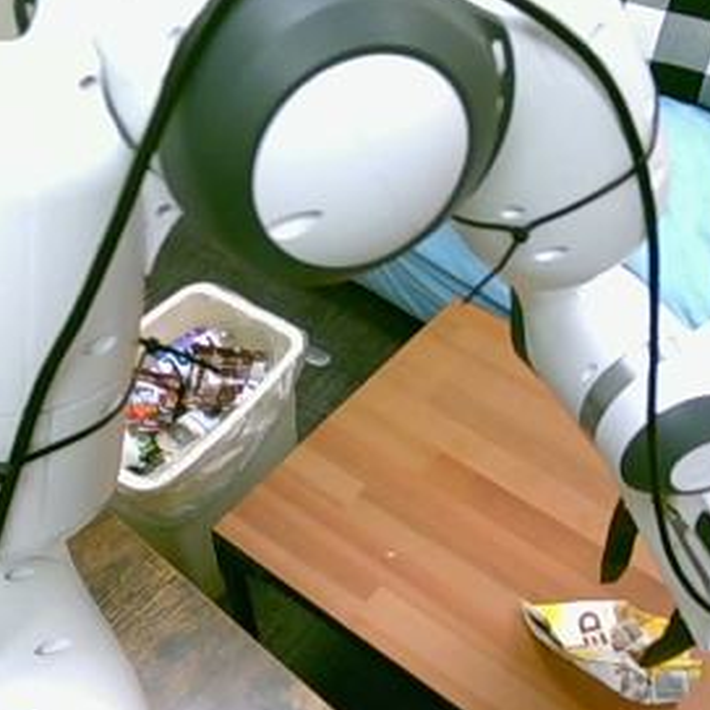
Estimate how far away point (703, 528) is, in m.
0.690
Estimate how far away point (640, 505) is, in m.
0.800
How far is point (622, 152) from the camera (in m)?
0.425
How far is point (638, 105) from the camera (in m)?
0.435
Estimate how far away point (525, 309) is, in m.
0.669
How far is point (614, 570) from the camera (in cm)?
86.9
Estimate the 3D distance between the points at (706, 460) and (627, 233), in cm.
21.9
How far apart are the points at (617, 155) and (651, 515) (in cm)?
43.1
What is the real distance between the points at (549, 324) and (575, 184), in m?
0.245
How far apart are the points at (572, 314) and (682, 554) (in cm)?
21.7
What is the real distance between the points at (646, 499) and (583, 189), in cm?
43.1
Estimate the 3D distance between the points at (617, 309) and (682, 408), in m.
0.084
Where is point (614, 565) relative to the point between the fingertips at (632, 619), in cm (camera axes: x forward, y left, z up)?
1.4, 1.2, 4.3
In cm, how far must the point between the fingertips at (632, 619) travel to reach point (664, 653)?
6.0
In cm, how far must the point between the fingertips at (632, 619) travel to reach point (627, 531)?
7.9
